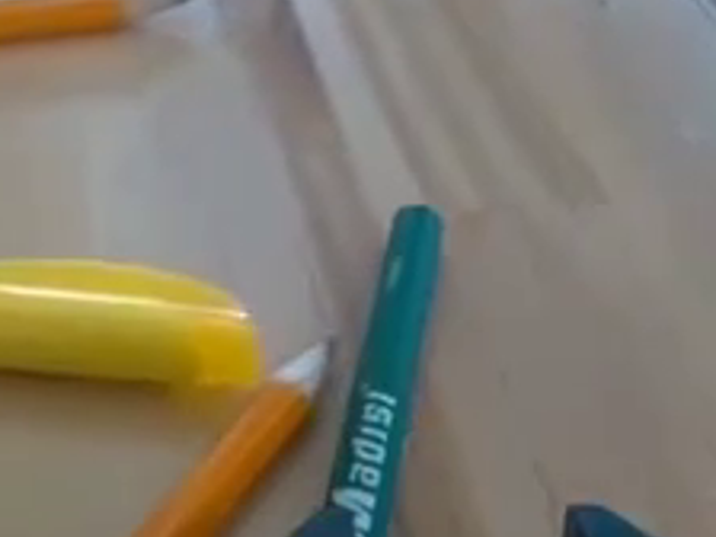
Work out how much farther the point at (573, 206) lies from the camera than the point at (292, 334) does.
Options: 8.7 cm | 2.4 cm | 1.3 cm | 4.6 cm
2.4 cm
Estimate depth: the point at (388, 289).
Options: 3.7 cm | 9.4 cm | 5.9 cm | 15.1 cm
15.1 cm
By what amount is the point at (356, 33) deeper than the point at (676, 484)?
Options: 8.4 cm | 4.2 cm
8.4 cm
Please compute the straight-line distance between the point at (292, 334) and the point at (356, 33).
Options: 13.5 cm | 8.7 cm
8.7 cm
